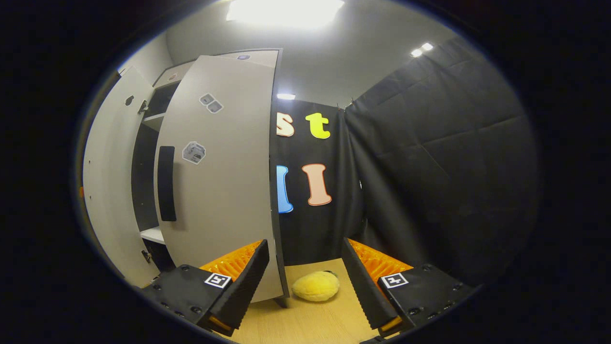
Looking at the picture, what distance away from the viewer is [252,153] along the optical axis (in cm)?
32.4

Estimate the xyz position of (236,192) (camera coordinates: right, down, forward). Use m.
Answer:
(-0.145, 0.050, 0.300)

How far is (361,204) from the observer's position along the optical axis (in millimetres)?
1049

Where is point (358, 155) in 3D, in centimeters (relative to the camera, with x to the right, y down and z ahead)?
(39.5, -13.9, 110.1)

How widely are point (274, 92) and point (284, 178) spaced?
561 millimetres

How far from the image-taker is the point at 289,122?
40.78 inches

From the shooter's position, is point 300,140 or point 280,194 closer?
point 280,194

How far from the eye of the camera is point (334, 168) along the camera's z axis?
109.1 centimetres

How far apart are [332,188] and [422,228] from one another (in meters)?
0.668

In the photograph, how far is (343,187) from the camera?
1.064 meters

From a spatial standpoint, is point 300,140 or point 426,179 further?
point 300,140

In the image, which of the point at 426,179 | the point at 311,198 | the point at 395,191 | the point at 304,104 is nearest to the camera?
the point at 426,179

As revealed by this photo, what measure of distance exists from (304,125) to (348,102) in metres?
0.694

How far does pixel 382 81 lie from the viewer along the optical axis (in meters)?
0.789

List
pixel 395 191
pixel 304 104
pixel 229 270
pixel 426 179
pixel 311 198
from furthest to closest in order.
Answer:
1. pixel 304 104
2. pixel 311 198
3. pixel 395 191
4. pixel 426 179
5. pixel 229 270

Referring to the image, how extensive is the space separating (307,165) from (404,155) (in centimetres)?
60.6

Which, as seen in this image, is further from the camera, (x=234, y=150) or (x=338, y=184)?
(x=338, y=184)

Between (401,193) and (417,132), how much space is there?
0.397 m

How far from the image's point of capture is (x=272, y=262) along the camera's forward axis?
0.309 m

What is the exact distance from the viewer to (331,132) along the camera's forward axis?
1.176 metres

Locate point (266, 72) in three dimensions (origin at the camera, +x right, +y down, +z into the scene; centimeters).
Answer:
(-11.7, -33.9, 35.6)

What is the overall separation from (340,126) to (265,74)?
967 mm

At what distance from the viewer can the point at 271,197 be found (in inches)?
13.02
